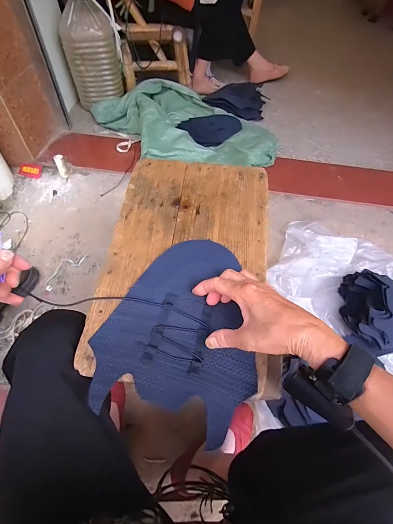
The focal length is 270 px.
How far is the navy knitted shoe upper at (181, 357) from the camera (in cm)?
36.3
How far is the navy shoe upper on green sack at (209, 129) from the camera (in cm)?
116.6
